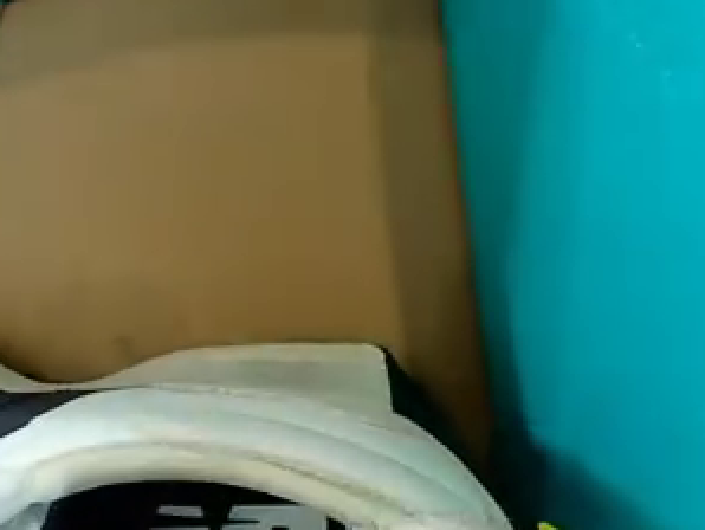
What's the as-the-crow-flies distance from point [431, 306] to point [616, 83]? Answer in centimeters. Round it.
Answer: 10 cm
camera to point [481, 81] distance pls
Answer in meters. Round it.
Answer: 0.17 m
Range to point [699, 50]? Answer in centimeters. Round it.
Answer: 8 cm
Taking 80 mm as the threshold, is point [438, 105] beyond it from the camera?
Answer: yep
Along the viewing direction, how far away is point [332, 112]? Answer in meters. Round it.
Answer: 0.19 m
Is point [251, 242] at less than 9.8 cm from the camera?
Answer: nope
